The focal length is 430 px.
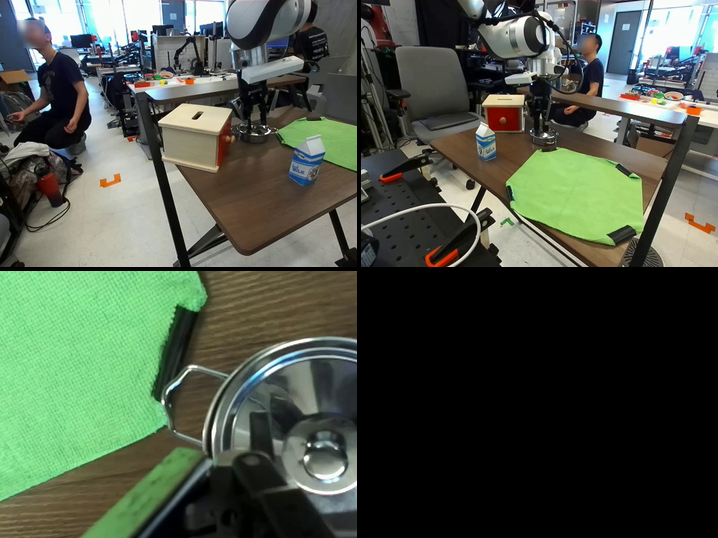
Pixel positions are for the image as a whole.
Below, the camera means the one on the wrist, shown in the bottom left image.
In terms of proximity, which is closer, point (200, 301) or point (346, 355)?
point (346, 355)

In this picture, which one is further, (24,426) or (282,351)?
(24,426)

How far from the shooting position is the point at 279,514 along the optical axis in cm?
9.1

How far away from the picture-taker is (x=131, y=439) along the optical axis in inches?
9.60

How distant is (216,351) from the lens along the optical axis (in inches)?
8.52

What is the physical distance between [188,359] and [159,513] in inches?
4.93

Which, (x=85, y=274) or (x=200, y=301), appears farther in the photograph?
(x=85, y=274)

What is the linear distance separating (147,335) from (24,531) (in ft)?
0.52

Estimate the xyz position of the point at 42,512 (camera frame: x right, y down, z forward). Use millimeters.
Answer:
(-82, 67, 287)

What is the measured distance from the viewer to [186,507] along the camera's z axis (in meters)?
0.12

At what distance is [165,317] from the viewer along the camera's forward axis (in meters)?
0.22

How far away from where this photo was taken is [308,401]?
0.585 ft

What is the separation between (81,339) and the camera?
0.786 ft

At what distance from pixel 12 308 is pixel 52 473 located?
3.79 inches

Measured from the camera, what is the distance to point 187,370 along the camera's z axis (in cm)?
22.2

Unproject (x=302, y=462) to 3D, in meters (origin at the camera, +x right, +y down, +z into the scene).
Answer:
(0.053, 0.025, 0.178)

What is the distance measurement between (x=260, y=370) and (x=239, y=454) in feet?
0.21

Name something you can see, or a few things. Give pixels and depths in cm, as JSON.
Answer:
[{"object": "silver lid", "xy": [343, 383], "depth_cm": 17.2}]
